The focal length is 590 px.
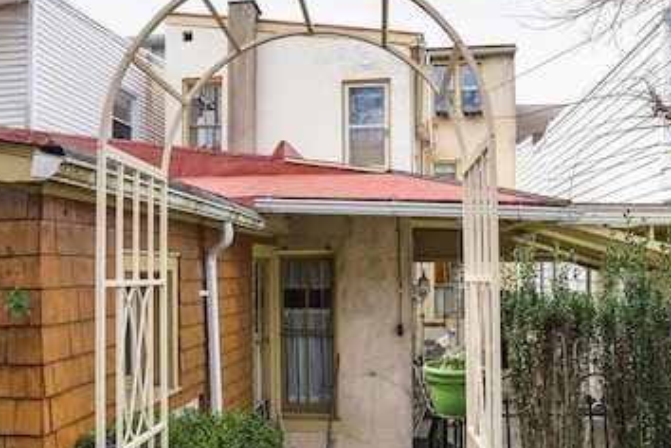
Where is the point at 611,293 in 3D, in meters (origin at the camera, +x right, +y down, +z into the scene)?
(1.70, 0.43, 3.51)

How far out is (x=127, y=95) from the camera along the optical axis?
38.1 feet

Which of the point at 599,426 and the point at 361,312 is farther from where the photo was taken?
the point at 361,312

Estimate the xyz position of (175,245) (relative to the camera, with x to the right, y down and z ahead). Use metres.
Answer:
(-1.33, 0.19, 4.98)

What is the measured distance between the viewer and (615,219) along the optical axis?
22.6 feet

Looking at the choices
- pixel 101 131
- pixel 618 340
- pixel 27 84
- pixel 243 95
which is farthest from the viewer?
pixel 243 95

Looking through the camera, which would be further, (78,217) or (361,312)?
(361,312)

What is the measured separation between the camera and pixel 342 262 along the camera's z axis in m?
6.80

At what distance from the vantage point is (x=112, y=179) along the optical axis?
12.1 ft

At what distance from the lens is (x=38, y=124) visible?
30.9ft

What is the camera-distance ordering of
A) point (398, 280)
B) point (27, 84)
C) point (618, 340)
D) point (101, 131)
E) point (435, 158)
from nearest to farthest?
point (101, 131), point (618, 340), point (398, 280), point (27, 84), point (435, 158)

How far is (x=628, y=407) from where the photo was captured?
3391 millimetres

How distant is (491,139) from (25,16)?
906cm

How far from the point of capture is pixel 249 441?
13.3 ft

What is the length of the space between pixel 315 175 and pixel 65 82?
524 cm

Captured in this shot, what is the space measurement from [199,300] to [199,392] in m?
0.84

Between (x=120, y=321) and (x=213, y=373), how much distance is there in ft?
9.17

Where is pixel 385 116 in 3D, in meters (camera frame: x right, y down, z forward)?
(1.01, -2.11, 11.77)

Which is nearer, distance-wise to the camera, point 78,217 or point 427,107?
point 78,217

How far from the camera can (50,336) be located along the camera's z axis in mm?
3462

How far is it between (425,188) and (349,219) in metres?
0.97

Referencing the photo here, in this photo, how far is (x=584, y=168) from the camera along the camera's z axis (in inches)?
432

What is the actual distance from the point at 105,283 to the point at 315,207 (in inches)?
124
